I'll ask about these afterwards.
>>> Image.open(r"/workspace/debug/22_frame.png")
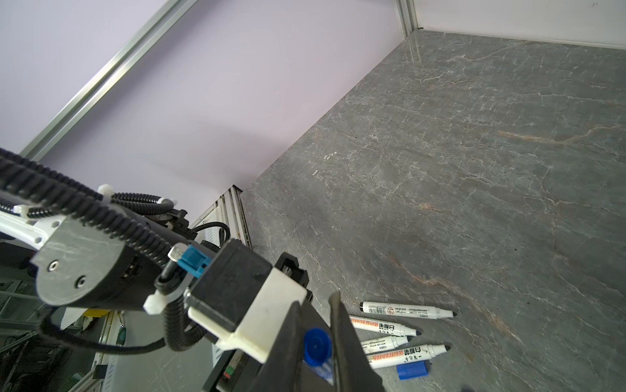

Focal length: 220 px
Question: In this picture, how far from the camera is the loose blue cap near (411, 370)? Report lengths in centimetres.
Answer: It's 26.5 cm away.

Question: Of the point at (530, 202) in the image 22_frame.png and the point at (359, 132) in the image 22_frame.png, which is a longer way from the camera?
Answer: The farther one is the point at (359, 132) in the image 22_frame.png.

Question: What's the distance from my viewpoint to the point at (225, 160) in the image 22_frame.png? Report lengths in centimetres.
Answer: 66.9 cm from the camera.

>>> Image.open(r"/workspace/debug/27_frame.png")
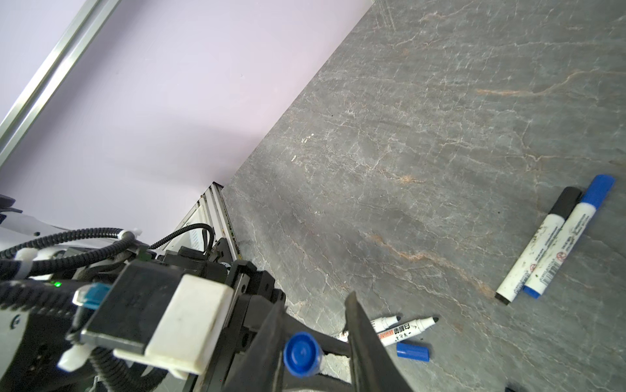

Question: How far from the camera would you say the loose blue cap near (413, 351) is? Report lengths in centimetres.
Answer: 25.2 cm, roughly.

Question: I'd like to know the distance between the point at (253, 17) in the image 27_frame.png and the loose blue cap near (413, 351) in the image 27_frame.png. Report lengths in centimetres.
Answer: Close to 67.1 cm.

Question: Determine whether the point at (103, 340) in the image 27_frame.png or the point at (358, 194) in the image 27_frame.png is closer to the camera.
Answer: The nearer one is the point at (103, 340) in the image 27_frame.png.

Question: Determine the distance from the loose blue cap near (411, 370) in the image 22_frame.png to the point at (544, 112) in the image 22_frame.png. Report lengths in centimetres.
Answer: It comes to 40.7 cm.

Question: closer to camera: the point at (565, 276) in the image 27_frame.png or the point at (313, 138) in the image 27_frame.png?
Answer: The point at (565, 276) in the image 27_frame.png, I think.

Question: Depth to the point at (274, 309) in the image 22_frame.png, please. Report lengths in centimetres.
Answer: About 9.7 cm from the camera.

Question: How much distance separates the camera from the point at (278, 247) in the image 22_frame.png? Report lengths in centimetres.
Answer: 49.2 cm from the camera.

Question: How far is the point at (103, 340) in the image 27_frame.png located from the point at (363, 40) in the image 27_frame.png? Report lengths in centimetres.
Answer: 65.4 cm

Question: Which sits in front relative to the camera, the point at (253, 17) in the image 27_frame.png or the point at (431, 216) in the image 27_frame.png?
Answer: Pretty sure it's the point at (431, 216) in the image 27_frame.png.

